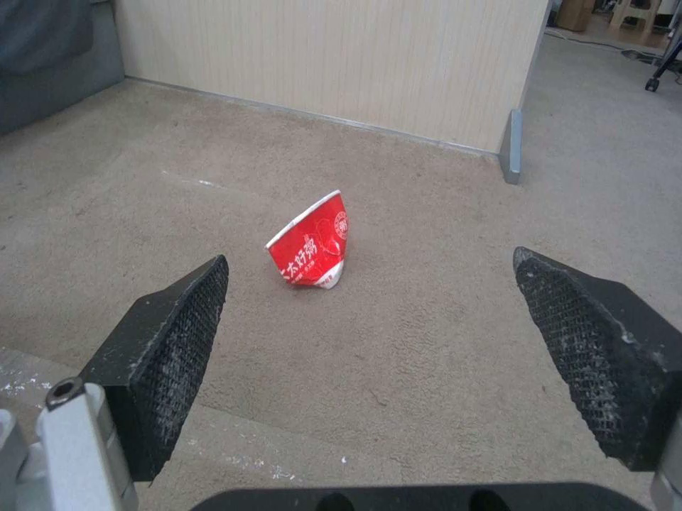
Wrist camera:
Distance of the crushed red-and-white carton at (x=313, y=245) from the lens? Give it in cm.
57.6 cm
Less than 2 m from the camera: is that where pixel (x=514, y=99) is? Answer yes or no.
yes
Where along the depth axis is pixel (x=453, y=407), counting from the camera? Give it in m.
0.458 m
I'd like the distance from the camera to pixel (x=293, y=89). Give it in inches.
42.2 in
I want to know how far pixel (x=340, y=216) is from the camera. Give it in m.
0.599 m
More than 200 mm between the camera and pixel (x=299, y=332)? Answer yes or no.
yes
